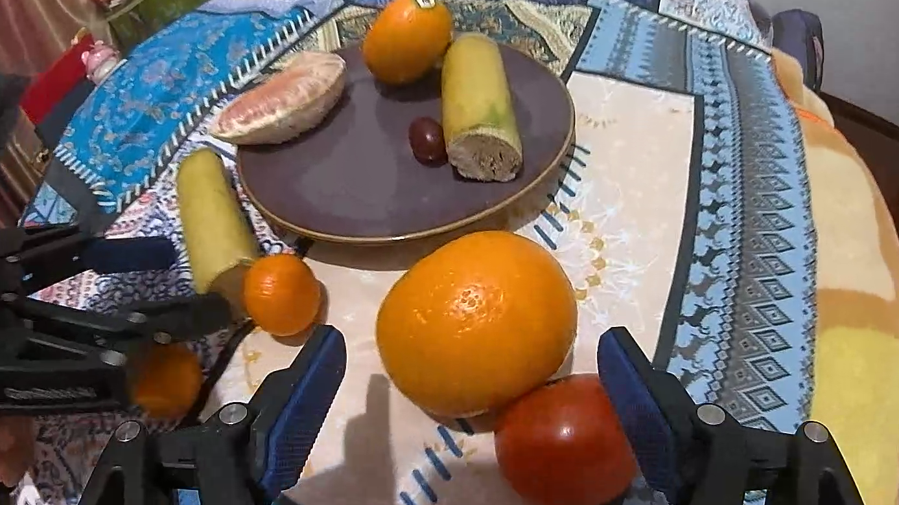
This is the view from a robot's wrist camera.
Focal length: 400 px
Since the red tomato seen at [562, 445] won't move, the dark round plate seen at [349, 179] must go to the right in the image to meet it.
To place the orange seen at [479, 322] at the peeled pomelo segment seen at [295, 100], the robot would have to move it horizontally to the left in the image.
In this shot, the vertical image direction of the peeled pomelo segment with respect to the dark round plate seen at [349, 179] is up.
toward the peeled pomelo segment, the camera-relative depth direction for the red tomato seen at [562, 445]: farther
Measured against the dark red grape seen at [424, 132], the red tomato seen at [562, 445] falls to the right in the image.
